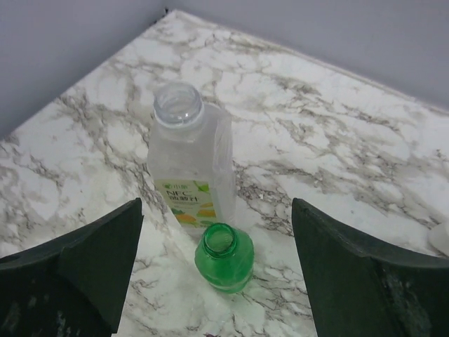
1. If the two objects switched spots, which would shift right in the camera's view, the white cap located at (x=438, y=234) or the bottle located at (x=225, y=249)?
the bottle
2. If the gripper was sweeping leftward in the camera view to line up with the white cap located at (x=438, y=234) and stopped now, which describes its error, overshot or stopped short?
overshot
